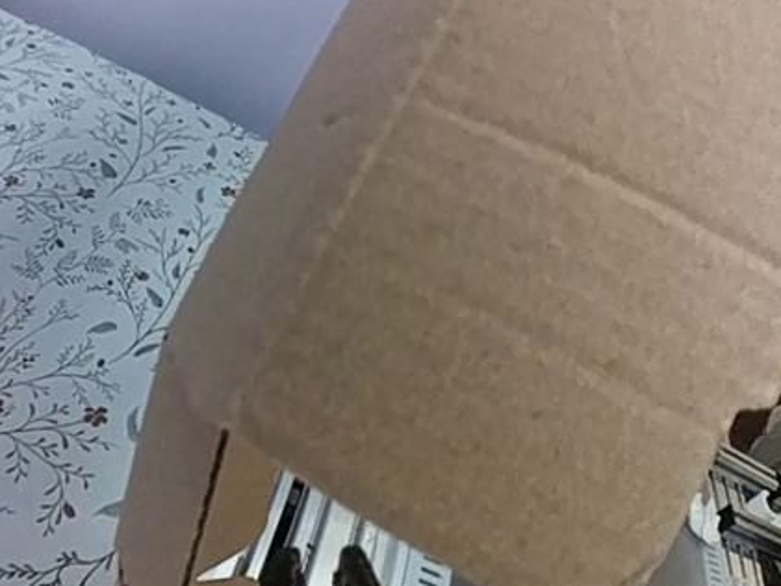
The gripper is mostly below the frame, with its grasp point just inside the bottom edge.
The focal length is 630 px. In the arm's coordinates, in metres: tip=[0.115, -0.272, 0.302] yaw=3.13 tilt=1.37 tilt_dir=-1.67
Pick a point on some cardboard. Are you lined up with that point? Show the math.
Cardboard: pixel (520, 249)
Where the gripper would land if lowered straight down: (320, 575)
Error right in the picture ~ -0.006 m, ignoring height (the point only appears right of the landing spot because of the viewpoint)
Error up in the picture ~ 0.009 m
Picture right, in the arm's axes = (cos(yaw), sin(yaw)) = (cos(3.13), sin(3.13)) = (-1.000, 0.012)
Picture up, in the arm's axes = (-sin(yaw), cos(yaw)) = (-0.012, -1.000)
Move = error right * picture right + error up * picture up = -0.006 * (-1.000, 0.012) + 0.009 * (-0.012, -1.000) = (0.006, -0.009) m
New position = tip + move = (0.115, -0.272) + (0.006, -0.009) = (0.121, -0.281) m
Distance to move = sqrt(0.006**2 + (-0.009)**2) = 0.011 m
Lined up (within 0.02 m)? 0.011 < 0.02, so yes
